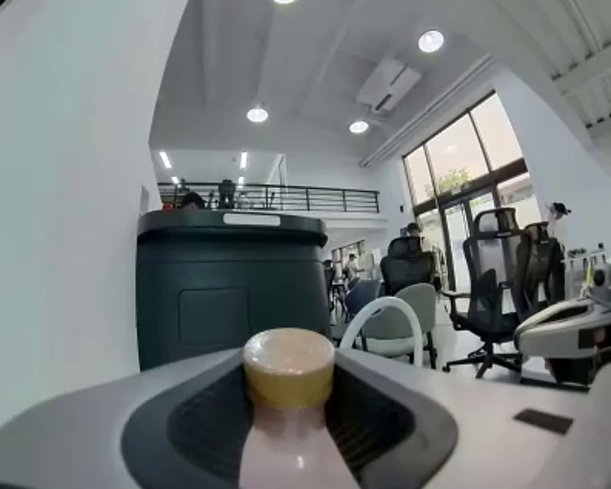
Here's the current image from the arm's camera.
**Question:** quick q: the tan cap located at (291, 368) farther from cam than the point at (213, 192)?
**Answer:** no

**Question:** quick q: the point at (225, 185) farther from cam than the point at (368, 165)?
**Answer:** no

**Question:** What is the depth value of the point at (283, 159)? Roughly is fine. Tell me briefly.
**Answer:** It's 5.7 meters away.

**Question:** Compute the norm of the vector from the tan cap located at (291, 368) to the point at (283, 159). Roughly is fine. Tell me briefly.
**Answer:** 6.0 meters

